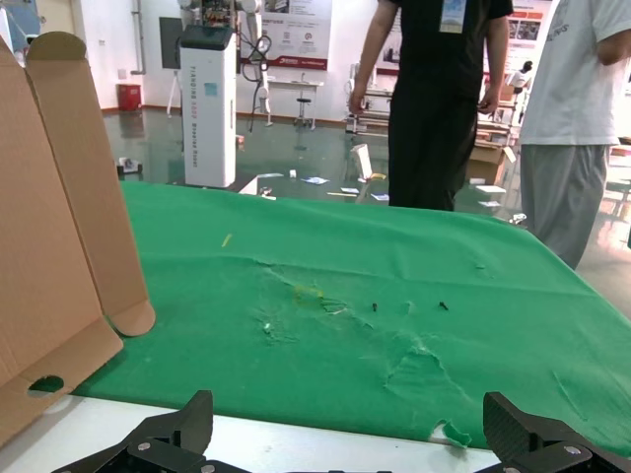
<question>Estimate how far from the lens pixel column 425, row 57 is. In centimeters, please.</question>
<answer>131.1 cm</answer>
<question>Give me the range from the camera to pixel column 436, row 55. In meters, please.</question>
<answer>1.295 m</answer>
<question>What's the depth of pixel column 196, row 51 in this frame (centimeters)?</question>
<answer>223.7 cm</answer>
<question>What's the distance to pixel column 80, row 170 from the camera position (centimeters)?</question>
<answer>34.7 cm</answer>
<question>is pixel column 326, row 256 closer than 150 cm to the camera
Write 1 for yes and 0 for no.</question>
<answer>1</answer>
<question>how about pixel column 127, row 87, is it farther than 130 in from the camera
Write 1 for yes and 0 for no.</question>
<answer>1</answer>
